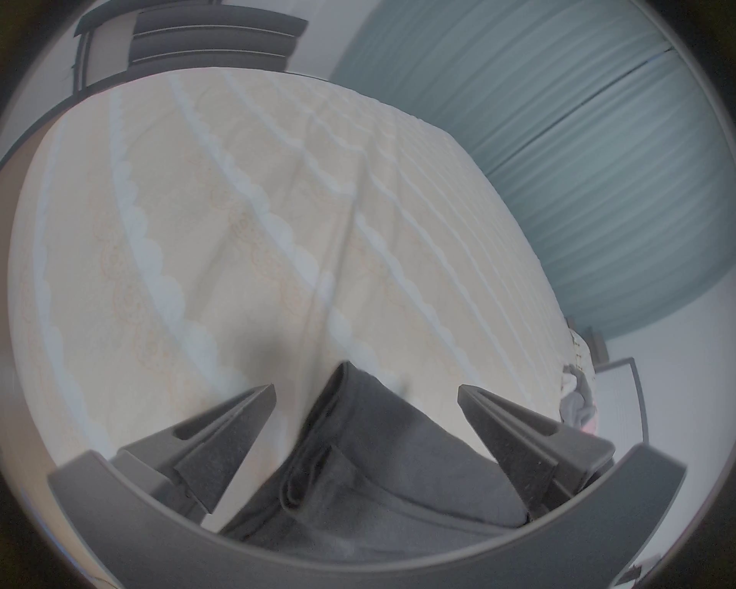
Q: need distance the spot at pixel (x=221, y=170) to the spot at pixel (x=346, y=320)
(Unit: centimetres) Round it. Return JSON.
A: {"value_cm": 14}
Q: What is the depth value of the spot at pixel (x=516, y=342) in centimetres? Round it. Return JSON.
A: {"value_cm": 27}
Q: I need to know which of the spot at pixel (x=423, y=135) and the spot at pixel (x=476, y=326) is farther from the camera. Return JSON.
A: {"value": "spot at pixel (x=423, y=135)"}
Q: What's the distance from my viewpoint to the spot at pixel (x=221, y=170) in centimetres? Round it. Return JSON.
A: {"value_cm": 10}
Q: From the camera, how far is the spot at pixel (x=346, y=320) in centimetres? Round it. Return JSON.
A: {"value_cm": 12}
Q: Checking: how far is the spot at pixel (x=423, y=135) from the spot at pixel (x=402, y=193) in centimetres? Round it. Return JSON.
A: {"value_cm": 45}
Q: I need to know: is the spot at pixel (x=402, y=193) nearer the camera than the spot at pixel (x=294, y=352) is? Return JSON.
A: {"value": false}
